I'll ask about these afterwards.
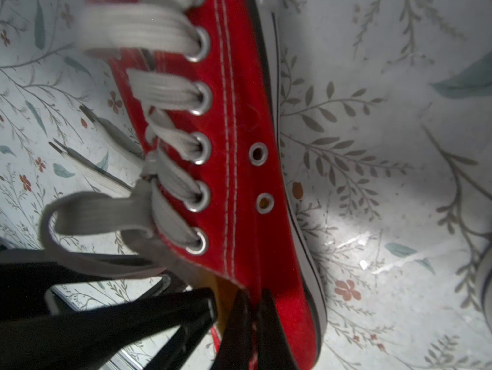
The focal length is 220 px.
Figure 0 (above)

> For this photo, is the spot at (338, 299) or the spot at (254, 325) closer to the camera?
The spot at (254, 325).
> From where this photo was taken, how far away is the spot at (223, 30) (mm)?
Approx. 67 mm.
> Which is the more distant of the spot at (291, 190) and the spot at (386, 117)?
The spot at (291, 190).
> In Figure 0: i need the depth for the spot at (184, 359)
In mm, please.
Approx. 92 mm.
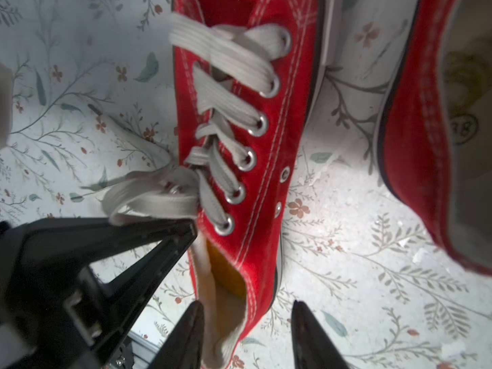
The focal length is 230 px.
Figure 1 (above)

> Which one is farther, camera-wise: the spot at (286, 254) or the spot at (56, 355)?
The spot at (286, 254).
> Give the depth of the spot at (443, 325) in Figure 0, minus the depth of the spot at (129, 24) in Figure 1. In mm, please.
-59 mm.
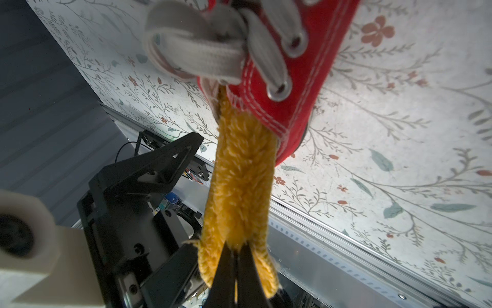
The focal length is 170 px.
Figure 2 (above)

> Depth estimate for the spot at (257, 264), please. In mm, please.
Approx. 76 mm.
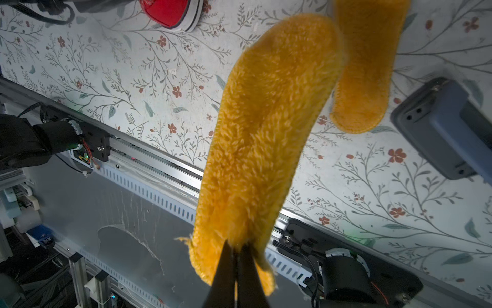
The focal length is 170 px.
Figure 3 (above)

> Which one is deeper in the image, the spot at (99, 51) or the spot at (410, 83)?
The spot at (99, 51).
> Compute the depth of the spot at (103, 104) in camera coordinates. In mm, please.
Approx. 360 mm.
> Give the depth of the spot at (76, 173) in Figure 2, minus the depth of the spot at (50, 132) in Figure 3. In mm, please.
171 mm.
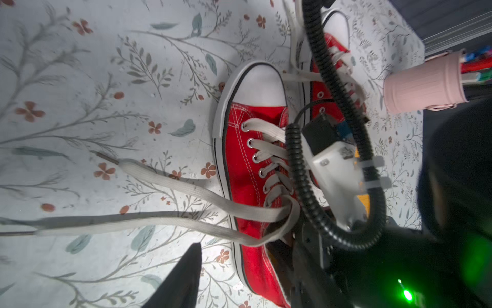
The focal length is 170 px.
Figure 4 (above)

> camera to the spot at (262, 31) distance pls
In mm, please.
Approx. 235 mm.
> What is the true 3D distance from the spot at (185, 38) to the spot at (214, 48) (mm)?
Approx. 32 mm.
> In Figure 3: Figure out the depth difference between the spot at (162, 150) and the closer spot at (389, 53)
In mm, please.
Approx. 161 mm.
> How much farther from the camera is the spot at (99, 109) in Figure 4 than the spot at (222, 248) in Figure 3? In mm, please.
67 mm.
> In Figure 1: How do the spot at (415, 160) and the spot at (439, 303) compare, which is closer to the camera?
The spot at (415, 160).
